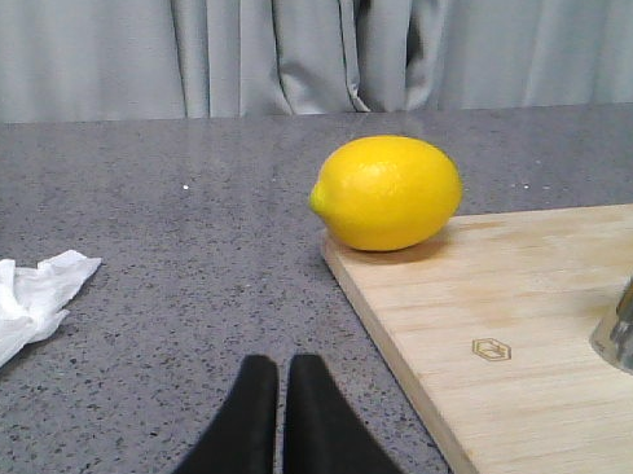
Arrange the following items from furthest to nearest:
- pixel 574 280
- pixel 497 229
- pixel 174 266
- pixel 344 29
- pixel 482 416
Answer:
pixel 344 29
pixel 497 229
pixel 174 266
pixel 574 280
pixel 482 416

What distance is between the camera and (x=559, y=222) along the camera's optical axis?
0.422 metres

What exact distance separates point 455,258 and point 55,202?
286 mm

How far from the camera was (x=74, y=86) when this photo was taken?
63.6 centimetres

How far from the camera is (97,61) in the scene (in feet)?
2.057

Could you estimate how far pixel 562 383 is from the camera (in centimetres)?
27.1

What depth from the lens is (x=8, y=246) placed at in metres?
0.393

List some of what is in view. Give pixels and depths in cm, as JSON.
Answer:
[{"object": "small hexagonal emblem", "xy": [491, 349], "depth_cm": 29.0}]

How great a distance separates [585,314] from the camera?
1.057 ft

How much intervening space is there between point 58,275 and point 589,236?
0.317 m

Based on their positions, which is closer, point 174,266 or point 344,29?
point 174,266

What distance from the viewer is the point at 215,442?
8.2cm

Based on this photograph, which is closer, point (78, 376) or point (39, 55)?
point (78, 376)

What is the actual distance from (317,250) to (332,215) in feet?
0.225

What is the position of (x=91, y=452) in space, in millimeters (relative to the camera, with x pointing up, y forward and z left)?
(-83, 246, 87)

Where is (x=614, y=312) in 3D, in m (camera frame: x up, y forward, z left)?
(-0.033, 0.291, -0.131)

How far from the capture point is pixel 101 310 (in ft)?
1.097

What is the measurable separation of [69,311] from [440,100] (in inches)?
22.52
